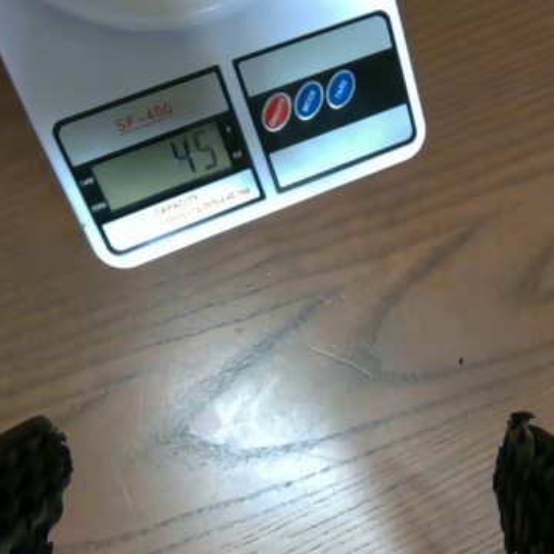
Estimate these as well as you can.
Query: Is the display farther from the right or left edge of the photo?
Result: Right.
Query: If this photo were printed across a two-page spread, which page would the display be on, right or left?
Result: Left.
